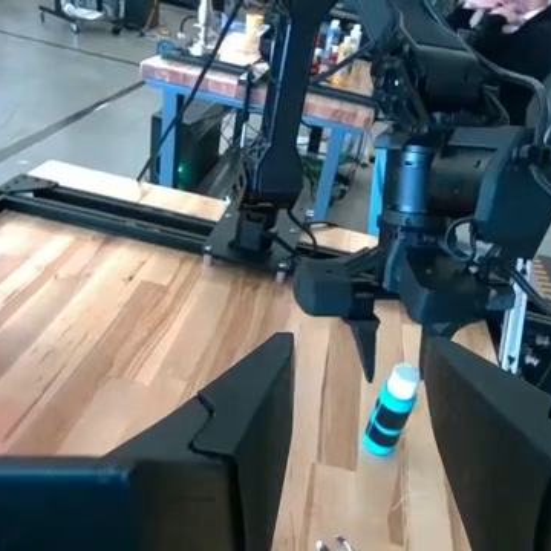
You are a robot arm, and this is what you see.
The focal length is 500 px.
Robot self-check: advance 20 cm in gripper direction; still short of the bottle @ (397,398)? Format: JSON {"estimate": true}
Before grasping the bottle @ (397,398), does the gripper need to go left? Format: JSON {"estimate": false}
